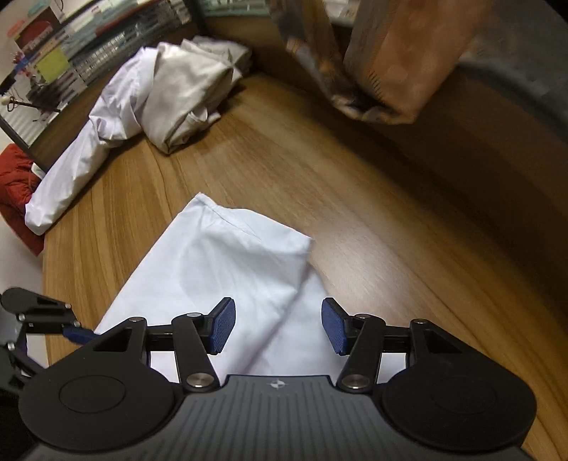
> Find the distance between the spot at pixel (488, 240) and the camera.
0.208 meters, roughly.
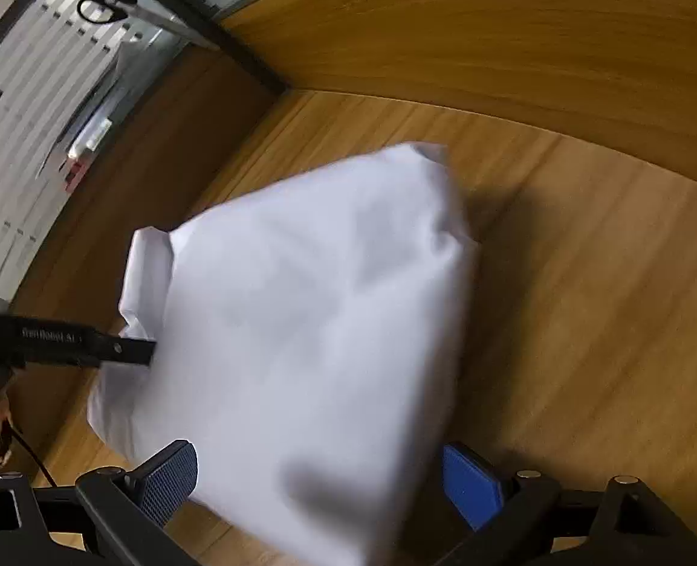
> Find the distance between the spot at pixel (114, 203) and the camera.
0.534 meters, roughly.
